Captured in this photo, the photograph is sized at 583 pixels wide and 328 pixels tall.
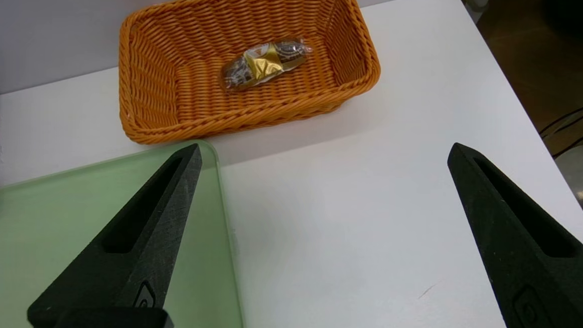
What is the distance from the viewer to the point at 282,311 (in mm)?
357

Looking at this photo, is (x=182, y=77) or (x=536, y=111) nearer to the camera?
(x=182, y=77)

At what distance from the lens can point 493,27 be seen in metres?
1.351

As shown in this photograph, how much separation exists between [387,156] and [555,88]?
4.048 feet

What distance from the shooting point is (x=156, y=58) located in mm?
451

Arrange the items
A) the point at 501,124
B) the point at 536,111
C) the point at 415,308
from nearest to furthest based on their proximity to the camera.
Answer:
the point at 415,308, the point at 501,124, the point at 536,111

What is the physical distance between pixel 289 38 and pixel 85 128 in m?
0.324

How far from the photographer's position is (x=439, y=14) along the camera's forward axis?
1.656 ft

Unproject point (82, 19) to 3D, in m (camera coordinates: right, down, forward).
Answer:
(-0.273, -0.188, 0.426)

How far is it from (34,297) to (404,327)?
0.426 m

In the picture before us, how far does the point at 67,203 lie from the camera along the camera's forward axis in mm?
425

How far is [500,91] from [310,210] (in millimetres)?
311

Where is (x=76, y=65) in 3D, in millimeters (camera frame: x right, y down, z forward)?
(-323, -147, 489)

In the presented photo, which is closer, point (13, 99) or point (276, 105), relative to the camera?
point (276, 105)

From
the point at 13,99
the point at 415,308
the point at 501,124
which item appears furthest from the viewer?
the point at 13,99

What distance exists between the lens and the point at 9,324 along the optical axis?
0.374 metres

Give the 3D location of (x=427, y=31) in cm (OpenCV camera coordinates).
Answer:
(20.7, -20.2, 49.3)

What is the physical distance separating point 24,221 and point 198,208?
22.9cm

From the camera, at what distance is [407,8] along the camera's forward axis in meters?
0.513

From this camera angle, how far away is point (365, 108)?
0.449 meters

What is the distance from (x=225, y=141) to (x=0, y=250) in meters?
0.310

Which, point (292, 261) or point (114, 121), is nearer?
point (292, 261)

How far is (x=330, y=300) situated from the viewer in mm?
357
